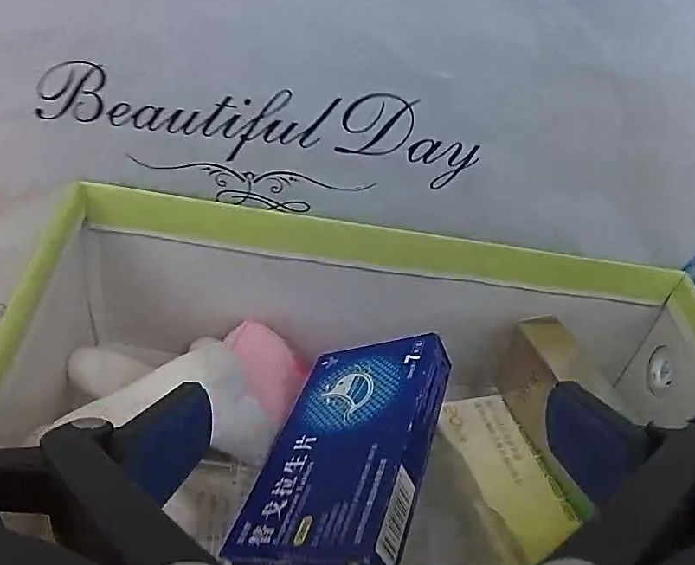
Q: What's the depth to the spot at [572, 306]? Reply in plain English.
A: The distance from the camera to the spot at [572, 306] is 28.4 cm.
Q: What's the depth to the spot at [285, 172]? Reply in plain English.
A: The distance from the camera to the spot at [285, 172] is 24.7 cm.
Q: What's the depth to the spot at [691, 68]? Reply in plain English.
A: The distance from the camera to the spot at [691, 68] is 22.3 cm.
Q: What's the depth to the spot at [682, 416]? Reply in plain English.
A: The distance from the camera to the spot at [682, 416] is 26.0 cm.
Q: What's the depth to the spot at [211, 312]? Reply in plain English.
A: The distance from the camera to the spot at [211, 312] is 27.8 cm.
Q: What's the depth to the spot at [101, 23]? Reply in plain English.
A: The distance from the camera to the spot at [101, 23] is 20.5 cm.
